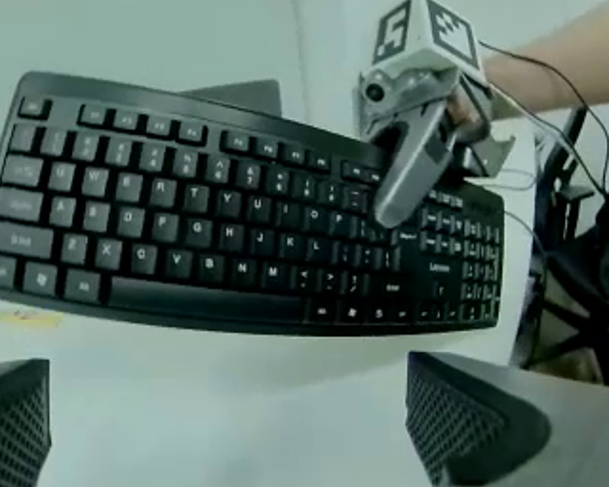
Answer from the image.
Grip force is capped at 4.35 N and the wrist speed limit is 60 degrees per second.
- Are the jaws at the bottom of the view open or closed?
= The jaws are open, with a wide gap between them.
- Which sits in front relative to the camera, the point at 183,472 or the point at 147,349?
= point at 183,472
- Where along the depth axis is the point at 170,352, counting from the camera? Give it in m. Number only.
= 0.279
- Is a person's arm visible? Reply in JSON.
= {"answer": "yes"}
- If you measured from the camera, would the point at 82,25 or the keyboard at 198,231 be closer?
= keyboard at 198,231
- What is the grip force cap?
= 4.35 N
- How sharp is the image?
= The image is somewhat soft and blurry, with a washed-out look.
